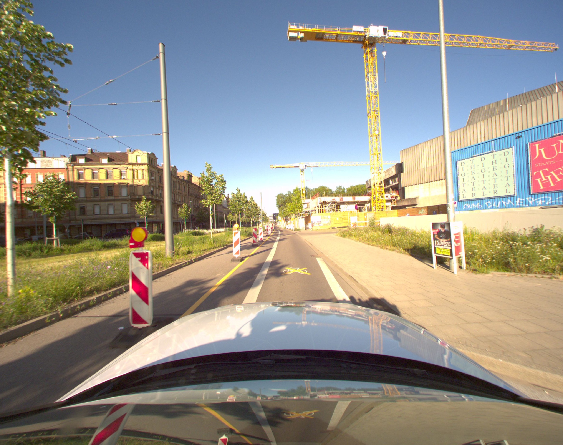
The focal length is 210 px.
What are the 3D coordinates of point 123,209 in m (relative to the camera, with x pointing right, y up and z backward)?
(-36.51, 2.55, -47.58)

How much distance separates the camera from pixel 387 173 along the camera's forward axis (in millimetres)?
61909

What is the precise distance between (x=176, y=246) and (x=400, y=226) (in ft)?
49.2

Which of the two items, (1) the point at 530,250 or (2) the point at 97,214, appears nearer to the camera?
(1) the point at 530,250

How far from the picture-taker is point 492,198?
20452 millimetres

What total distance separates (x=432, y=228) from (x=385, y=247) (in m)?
4.35

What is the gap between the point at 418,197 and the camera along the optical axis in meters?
47.1

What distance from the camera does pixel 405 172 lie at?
165 feet

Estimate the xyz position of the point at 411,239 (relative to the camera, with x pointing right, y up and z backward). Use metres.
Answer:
(5.75, -0.85, -9.61)

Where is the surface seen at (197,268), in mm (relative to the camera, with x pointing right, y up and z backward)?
(-3171, -1685, -7561)

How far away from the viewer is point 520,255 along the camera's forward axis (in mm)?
5036

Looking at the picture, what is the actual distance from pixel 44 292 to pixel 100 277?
1657 millimetres

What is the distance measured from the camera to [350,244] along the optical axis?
41.1 ft

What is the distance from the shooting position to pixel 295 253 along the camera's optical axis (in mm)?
10781

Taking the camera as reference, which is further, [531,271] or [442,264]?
[442,264]

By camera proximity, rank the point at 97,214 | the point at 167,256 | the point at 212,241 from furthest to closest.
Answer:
the point at 97,214 > the point at 212,241 > the point at 167,256

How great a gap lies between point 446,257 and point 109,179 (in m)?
61.0

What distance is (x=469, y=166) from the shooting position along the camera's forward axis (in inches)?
870

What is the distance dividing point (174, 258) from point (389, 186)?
64173mm

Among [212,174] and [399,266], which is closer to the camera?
[399,266]

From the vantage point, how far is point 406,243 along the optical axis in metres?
8.90

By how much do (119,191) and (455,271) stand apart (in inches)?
2347

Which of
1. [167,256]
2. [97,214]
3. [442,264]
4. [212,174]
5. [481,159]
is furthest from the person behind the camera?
[97,214]
